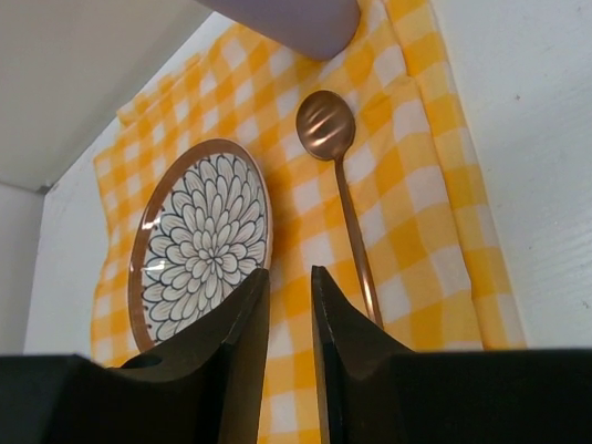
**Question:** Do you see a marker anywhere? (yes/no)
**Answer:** no

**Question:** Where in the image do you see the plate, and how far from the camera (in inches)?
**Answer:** (201, 241), 16.4 inches

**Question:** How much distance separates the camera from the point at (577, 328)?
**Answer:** 7.8 inches

